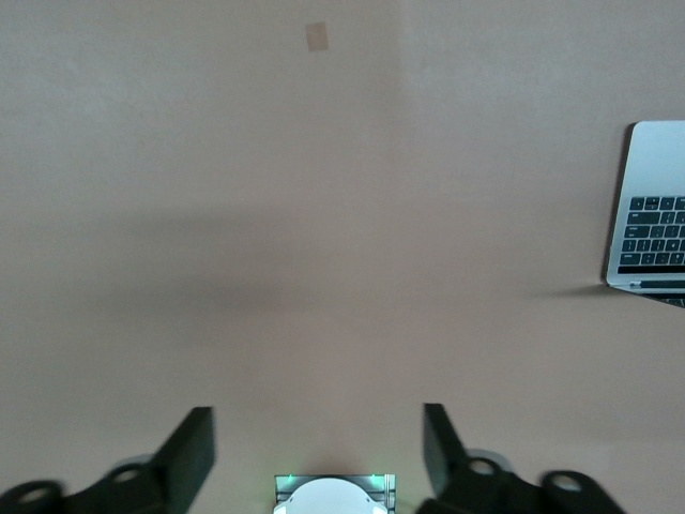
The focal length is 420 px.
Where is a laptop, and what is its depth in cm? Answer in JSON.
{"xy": [645, 259], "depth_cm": 54.7}
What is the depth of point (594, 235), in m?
0.544
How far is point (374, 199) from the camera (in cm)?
53.5
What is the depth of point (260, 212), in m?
0.542
